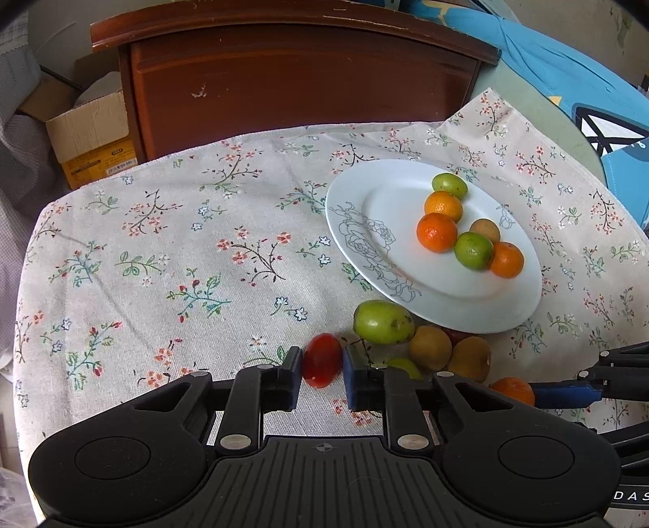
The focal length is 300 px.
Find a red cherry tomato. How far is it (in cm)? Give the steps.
Location: (323, 360)
Edges: (320, 388), (324, 333)
Span in pixels = sqrt((324 - 320)^2 + (388 - 333)^2) = 55 px
True span ≈ 3.0 cm
Depth = focal length * true span / span in pixels = 300 * 3.0 / 55 = 16.4 cm
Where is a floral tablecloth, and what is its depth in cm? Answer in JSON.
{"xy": [183, 264], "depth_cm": 20.1}
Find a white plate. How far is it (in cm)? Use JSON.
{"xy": [406, 284], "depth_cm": 19.8}
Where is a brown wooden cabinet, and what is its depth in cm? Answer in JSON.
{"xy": [300, 81], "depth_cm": 26.8}
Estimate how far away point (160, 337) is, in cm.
16.6
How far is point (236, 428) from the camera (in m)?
0.067
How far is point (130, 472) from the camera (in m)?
0.044
